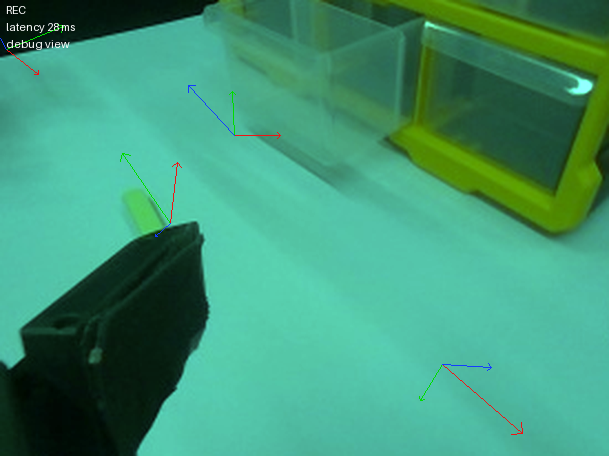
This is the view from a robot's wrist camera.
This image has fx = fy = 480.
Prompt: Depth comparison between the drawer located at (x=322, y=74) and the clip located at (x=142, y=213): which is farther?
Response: The clip

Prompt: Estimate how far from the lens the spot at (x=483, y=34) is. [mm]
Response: About 272 mm

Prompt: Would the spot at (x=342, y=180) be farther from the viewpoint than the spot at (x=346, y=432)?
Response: Yes

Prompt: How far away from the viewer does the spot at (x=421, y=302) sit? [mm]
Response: About 264 mm

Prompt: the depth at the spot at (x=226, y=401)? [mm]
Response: About 230 mm

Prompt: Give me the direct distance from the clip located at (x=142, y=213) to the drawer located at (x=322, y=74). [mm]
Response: About 143 mm

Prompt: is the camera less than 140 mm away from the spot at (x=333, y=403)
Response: No

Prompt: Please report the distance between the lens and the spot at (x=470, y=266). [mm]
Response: About 282 mm

